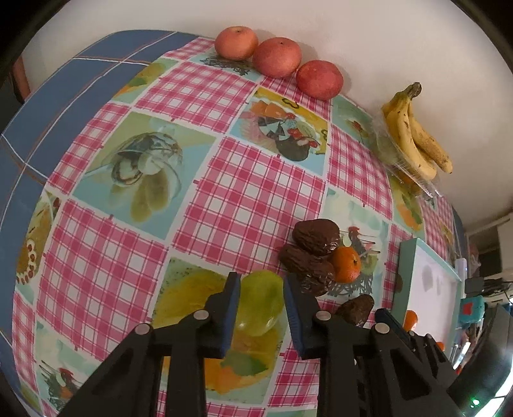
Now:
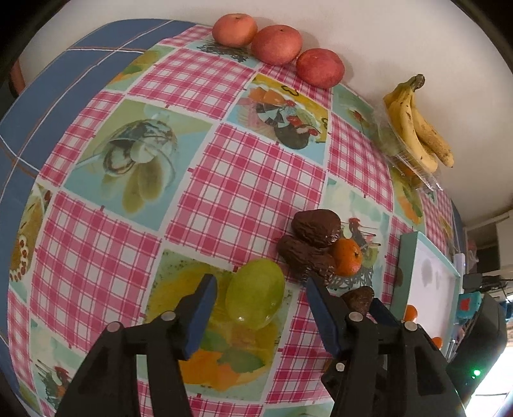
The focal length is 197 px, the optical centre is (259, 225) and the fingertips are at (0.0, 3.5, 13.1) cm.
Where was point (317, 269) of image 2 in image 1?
[317, 276]
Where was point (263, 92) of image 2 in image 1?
[264, 105]
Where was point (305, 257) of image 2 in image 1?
[305, 265]
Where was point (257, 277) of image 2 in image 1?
[258, 284]
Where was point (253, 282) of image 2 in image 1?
[254, 289]
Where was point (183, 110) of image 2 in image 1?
[188, 123]
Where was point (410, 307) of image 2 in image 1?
[410, 313]
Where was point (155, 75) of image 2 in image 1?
[160, 88]
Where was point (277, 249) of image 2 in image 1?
[278, 257]
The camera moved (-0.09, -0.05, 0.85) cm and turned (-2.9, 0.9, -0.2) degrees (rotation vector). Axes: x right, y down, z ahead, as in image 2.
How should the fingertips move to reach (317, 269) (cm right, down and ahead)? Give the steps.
Same point in image 1: (317, 276)
Lens distortion: small
Without the rotation = (317, 276) rotated by (2.9, -0.9, 0.2) degrees = (313, 265)
Shift in x = 313 - 317 = -4 px, too small to triangulate
Depth by eye ≈ 14.5 cm
Right of the camera ≈ 4.5 cm
Down from the camera ≈ 3.3 cm
Offset = (right, down, depth) - fingertips = (4.5, 3.3, 14.5) - (0.0, 3.5, 13.1) = (4.5, -0.2, 1.4) cm
If I closed now, would that point be between the fingertips? maybe
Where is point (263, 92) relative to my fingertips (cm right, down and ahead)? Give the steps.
Same point in image 1: (264, 105)
Lens distortion: too large to triangulate
Depth by eye ≈ 20.1 cm
Right of the camera ≈ 0.4 cm
Down from the camera ≈ -16.3 cm
Offset = (right, down, depth) - fingertips = (0.4, -16.3, 20.1) - (0.0, 3.5, 13.1) = (0.4, -19.8, 7.0) cm
If I closed now, would that point be between the fingertips? no
